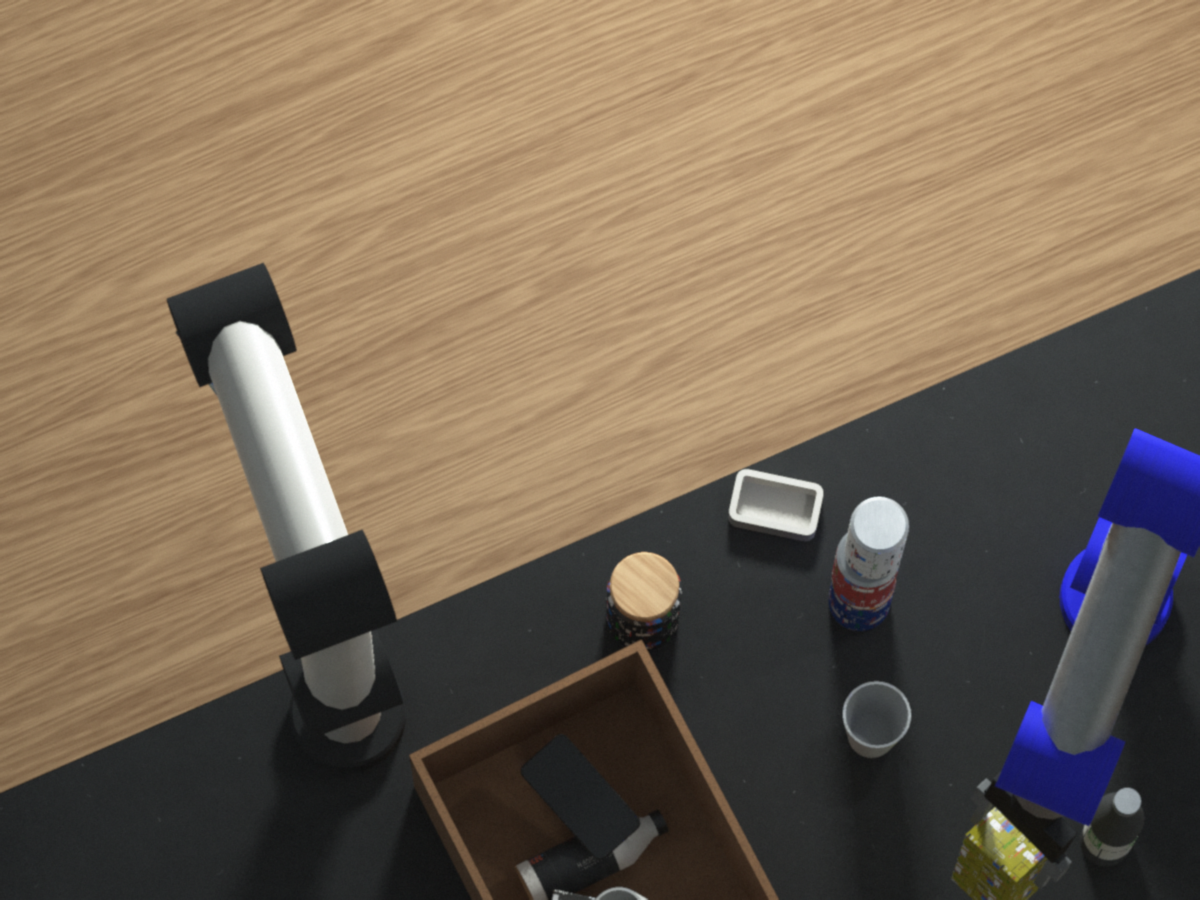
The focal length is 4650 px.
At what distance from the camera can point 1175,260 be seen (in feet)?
21.96

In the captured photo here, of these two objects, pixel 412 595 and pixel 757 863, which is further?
pixel 412 595

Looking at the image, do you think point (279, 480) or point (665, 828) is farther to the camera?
point (665, 828)

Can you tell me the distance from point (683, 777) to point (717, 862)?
11.0cm

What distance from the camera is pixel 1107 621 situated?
490.5 centimetres

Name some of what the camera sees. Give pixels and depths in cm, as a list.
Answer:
- bottle [580, 865]: 541.5 cm
- can [876, 537]: 523.7 cm

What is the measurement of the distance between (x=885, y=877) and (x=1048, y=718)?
570 millimetres

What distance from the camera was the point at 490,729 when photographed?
17.639 ft

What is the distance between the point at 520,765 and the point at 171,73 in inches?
64.80

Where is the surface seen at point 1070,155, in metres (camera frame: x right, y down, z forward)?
(0.682, -0.427, 6.737)

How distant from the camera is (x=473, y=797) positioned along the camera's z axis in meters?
5.50

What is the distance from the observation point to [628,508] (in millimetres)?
6585

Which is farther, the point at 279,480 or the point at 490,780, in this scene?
the point at 490,780

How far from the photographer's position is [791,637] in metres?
5.56

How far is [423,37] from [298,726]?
159.7 centimetres

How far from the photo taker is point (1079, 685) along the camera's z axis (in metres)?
4.94

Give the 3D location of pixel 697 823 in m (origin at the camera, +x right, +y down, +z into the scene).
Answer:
(0.115, 0.441, 5.490)

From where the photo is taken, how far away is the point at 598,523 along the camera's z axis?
657.9cm
